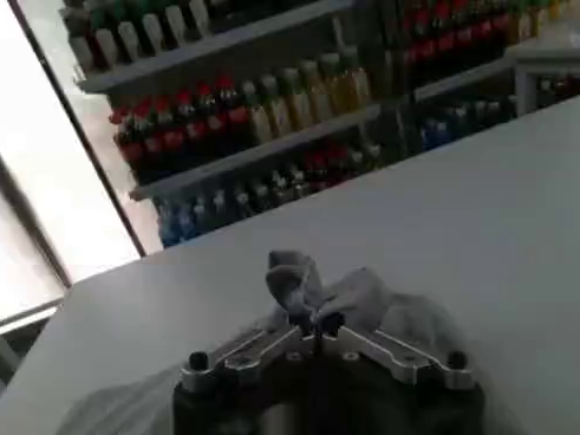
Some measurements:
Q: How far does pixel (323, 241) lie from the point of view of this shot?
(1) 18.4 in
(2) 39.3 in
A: 1
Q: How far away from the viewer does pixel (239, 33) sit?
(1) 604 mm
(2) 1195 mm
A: 2
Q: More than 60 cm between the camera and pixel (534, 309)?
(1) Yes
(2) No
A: 2
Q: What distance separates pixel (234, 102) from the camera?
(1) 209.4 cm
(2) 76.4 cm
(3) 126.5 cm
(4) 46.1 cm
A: 3
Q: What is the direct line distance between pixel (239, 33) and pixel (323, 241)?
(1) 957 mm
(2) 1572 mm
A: 1
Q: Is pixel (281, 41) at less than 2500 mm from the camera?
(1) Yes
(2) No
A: 1
